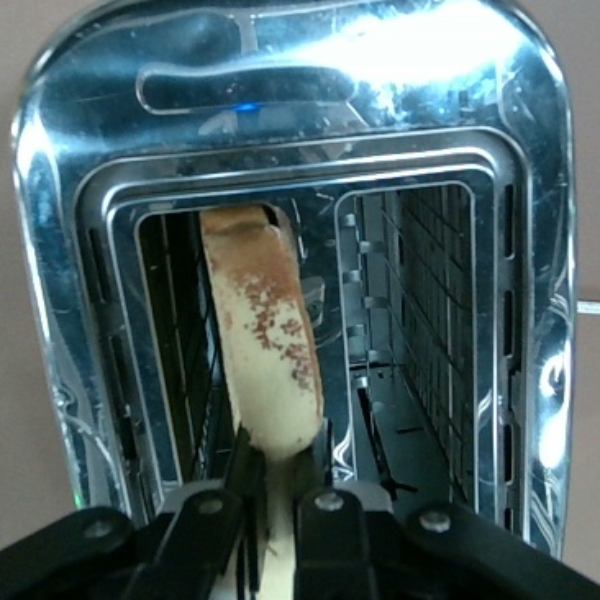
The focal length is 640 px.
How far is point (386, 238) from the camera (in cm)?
33.7
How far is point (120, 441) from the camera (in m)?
0.182
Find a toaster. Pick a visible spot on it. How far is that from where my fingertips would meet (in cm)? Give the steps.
Where the fingertips would meet: at (285, 453), depth ≈ 16.4 cm
Toaster: at (379, 104), depth ≈ 16.1 cm
Ahead = object depth - fingertip depth = 16.1 - 16.4 = -0.3 cm
Right of the fingertips ≈ 2.4 cm
Down from the fingertips ≈ -9.0 cm
Total distance = √(ahead² + right² + down²) = √((-0.3)² + 2.4² + (-9.0)²) = 9.3 cm
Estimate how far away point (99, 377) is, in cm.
17.5
